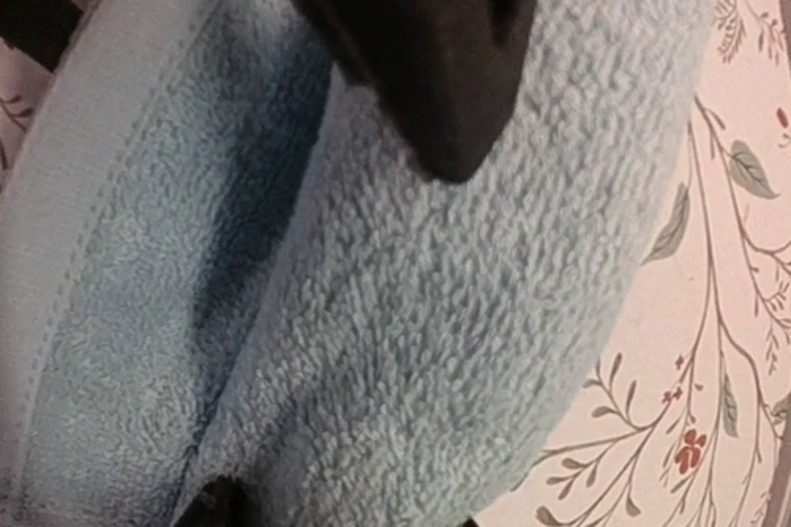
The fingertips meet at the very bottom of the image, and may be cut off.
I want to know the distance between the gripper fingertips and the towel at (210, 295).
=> 46 mm.
